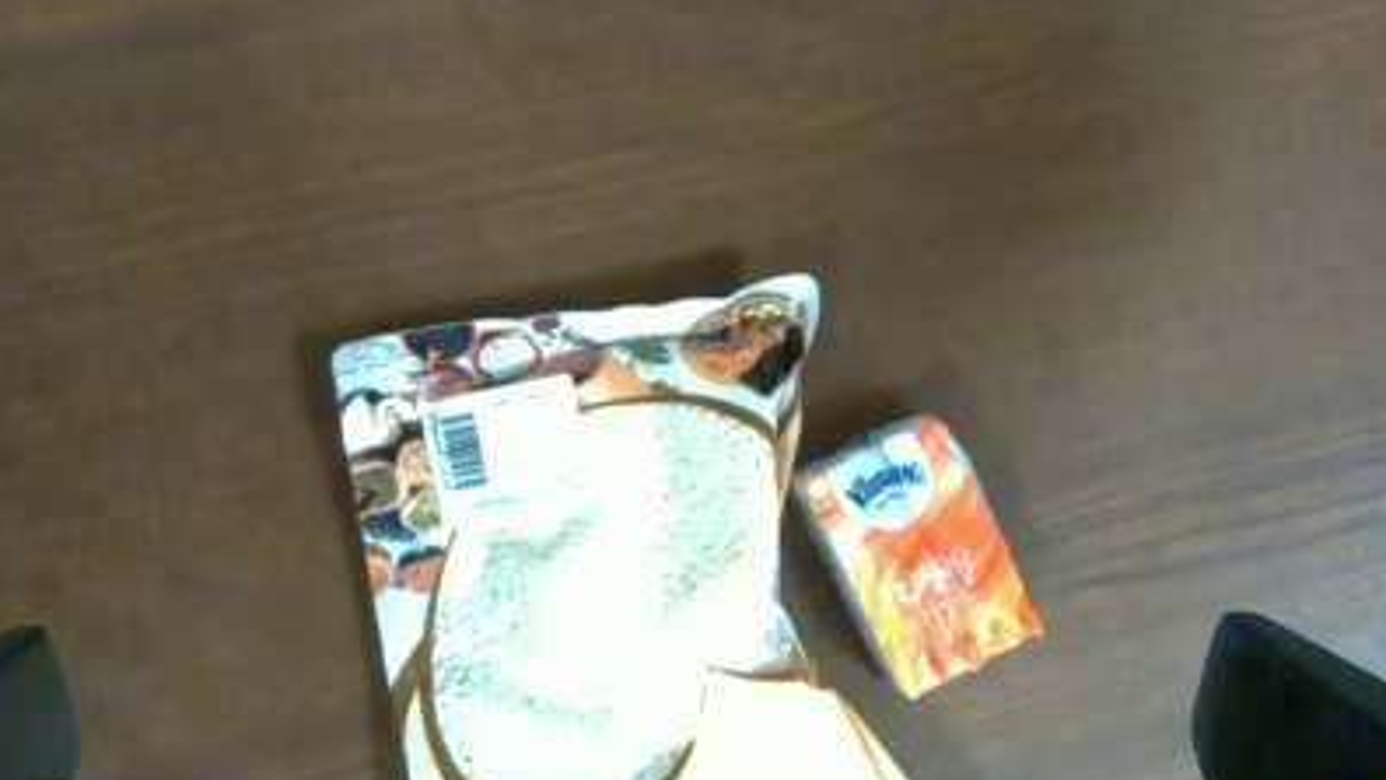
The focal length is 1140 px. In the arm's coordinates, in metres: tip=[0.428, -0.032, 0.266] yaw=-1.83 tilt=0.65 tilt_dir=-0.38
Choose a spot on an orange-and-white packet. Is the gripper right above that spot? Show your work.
Orange-and-white packet: pixel (894, 501)
Where the gripper would land: (562, 552)
Offset right in the image: about 0.101 m
Offset up in the image: about 0.016 m
Image right, in the arm's axes = (cos(yaw), sin(yaw)) = (cos(-1.83), sin(-1.83)) = (-0.256, -0.967)
Image up, in the arm's axes = (-sin(yaw), cos(yaw)) = (0.967, -0.256)
Move = offset right * image right + offset up * image up = 0.101 * (-0.256, -0.967) + 0.016 * (0.967, -0.256) = (-0.010, -0.102) m
Goal = tip + move = (0.428, -0.032) + (-0.010, -0.102) = (0.418, -0.134) m
Length of the move = sqrt((-0.010)^2 + (-0.102)^2) = 0.102 m
Lined up (within 0.02 m)? 0.102 >= 0.02, so no
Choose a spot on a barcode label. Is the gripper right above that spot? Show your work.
Barcode label: pixel (505, 431)
Where the gripper would land: (562, 552)
Offset right in the image: about -0.018 m
Offset up in the image: about 0.038 m
Image right, in the arm's axes = (cos(yaw), sin(yaw)) = (cos(-1.83), sin(-1.83)) = (-0.256, -0.967)
Image up, in the arm's axes = (-sin(yaw), cos(yaw)) = (0.967, -0.256)
Move = offset right * image right + offset up * image up = -0.018 * (-0.256, -0.967) + 0.038 * (0.967, -0.256) = (0.041, 0.008) m
Goal = tip + move = (0.428, -0.032) + (0.041, 0.008) = (0.469, -0.024) m
Length of the move = sqrt(0.041^2 + 0.008^2) = 0.042 m
Lined up (within 0.02 m)? 0.042 >= 0.02, so no
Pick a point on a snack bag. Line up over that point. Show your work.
Snack bag: pixel (645, 771)
Where the gripper would land: (562, 552)
Offset right in the image: about 0.026 m
Offset up in the image: about -0.064 m
Image right, in the arm's axes = (cos(yaw), sin(yaw)) = (cos(-1.83), sin(-1.83)) = (-0.256, -0.967)
Image up, in the arm's axes = (-sin(yaw), cos(yaw)) = (0.967, -0.256)
Move = offset right * image right + offset up * image up = 0.026 * (-0.256, -0.967) + (-0.064) * (0.967, -0.256) = (-0.069, -0.009) m
Goal = tip + move = (0.428, -0.032) + (-0.069, -0.009) = (0.359, -0.041) m
Length of the move = sqrt((-0.069)^2 + (-0.009)^2) = 0.070 m
Lined up already (within 0.02 m)? 0.070 >= 0.02, so no
